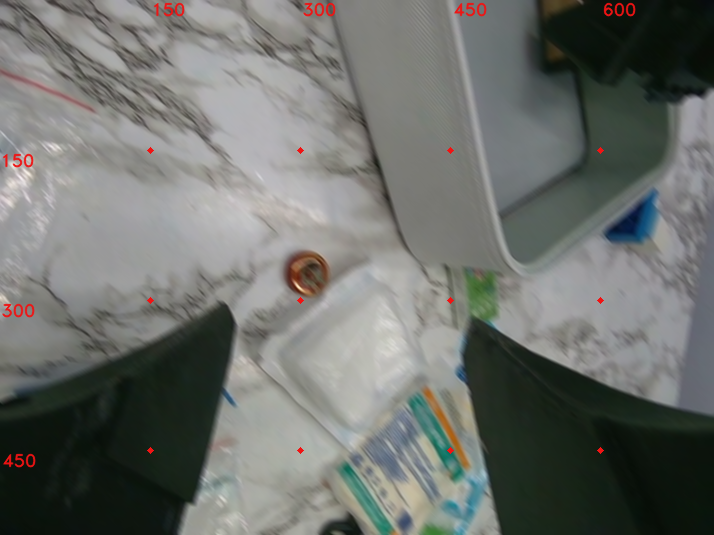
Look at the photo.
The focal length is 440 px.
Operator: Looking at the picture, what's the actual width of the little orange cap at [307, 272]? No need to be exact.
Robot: My estimate is 0.03 m.
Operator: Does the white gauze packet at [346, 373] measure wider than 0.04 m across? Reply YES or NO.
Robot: YES.
